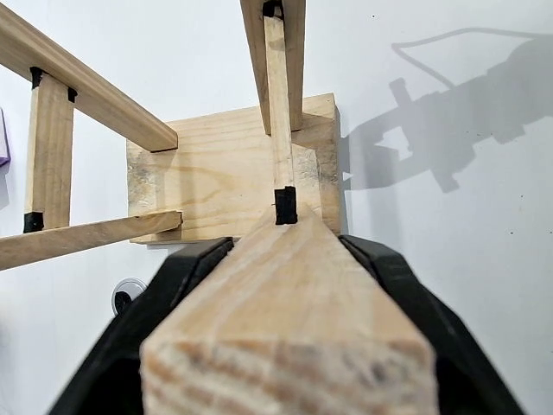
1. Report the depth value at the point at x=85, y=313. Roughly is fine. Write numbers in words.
thirty-four centimetres
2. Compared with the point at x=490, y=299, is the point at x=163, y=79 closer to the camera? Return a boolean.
false
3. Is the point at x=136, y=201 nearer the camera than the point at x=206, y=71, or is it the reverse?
the point at x=136, y=201
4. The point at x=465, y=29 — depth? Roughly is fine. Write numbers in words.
twenty-four centimetres
